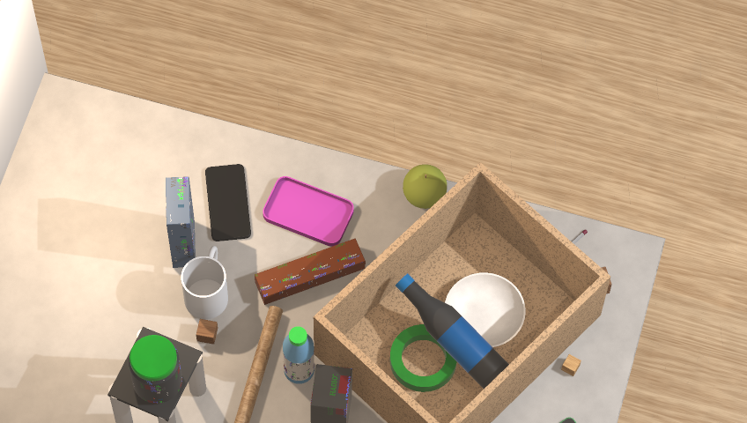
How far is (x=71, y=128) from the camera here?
171.21 inches

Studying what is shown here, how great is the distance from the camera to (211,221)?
4.27m

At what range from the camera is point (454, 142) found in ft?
16.94

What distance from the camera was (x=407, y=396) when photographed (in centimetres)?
396.4

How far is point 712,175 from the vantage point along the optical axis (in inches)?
202.34

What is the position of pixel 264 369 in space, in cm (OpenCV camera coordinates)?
(-18.5, 26.9, 414.4)

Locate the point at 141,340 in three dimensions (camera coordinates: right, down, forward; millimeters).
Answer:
(-371, 206, 3896)

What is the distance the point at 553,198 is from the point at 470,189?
967 mm

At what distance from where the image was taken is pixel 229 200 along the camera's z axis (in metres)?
4.29

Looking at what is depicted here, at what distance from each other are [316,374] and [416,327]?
9.22 inches

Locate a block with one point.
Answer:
[571, 365]

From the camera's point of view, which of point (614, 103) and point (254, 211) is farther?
point (614, 103)

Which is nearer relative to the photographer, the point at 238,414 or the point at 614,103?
the point at 238,414

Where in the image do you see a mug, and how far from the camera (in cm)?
(204, 285), 422.0 cm

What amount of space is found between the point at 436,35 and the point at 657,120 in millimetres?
510

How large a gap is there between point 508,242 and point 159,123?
65.9 centimetres

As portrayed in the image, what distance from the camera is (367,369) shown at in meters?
4.00

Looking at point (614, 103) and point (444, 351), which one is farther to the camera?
point (614, 103)

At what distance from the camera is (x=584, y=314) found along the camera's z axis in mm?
4103
